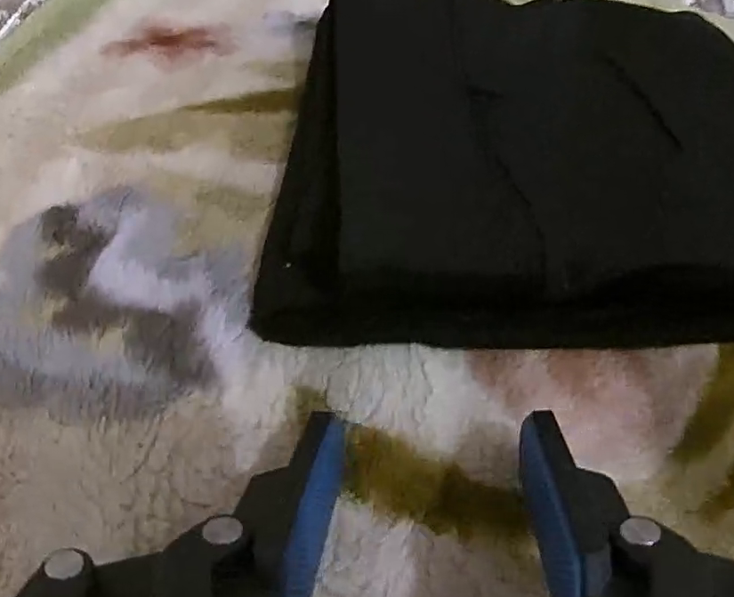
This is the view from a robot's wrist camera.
What is the depth value of the pants located at (569, 168) in millimeters? Just the number.
151
How much distance separates the camera from the point at (471, 28) in millimeters? Just the number.
201
Need to know the nearer one: the point at (27, 596) or the fuzzy floral blanket located at (78, 471).
point at (27, 596)
So how far away from us is the point at (587, 330) in this picture in millimeters? Just the number.
141
Looking at this photo, what's the depth of the point at (379, 415) in millimeters? Just the number.
135
